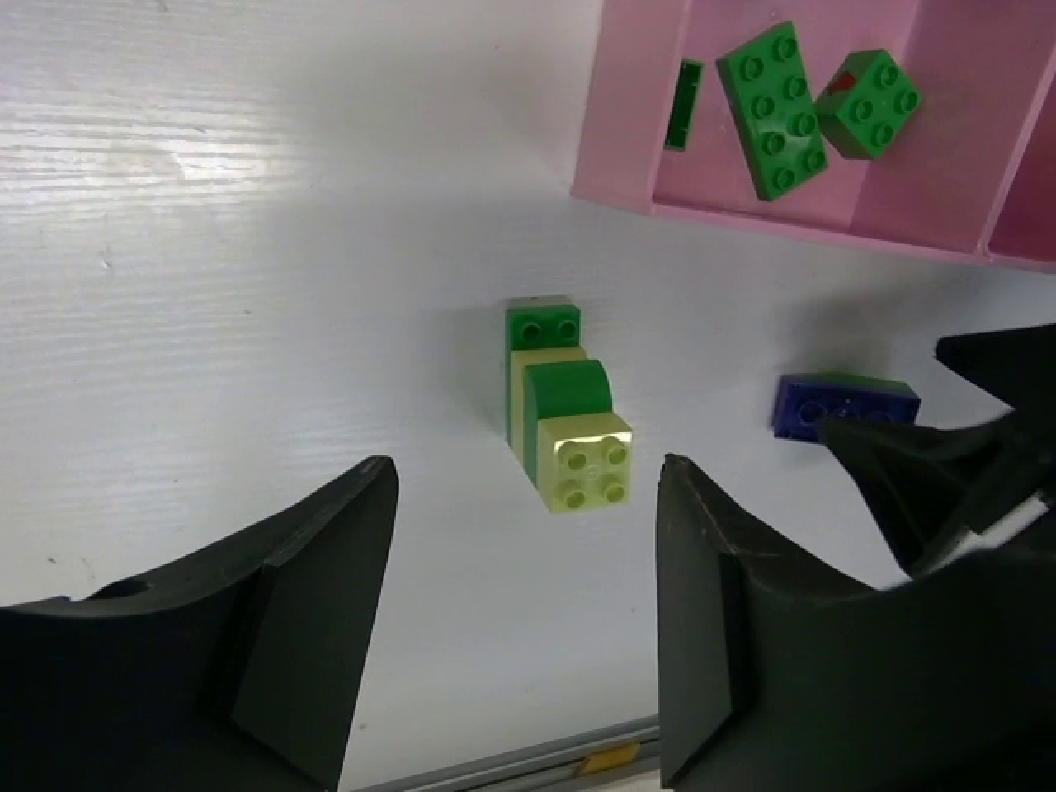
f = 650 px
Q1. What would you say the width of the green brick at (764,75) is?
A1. Just about 1.3 in.

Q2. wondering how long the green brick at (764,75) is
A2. I'd say 2.4 in.

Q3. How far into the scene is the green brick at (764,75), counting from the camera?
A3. Depth: 10.3 in.

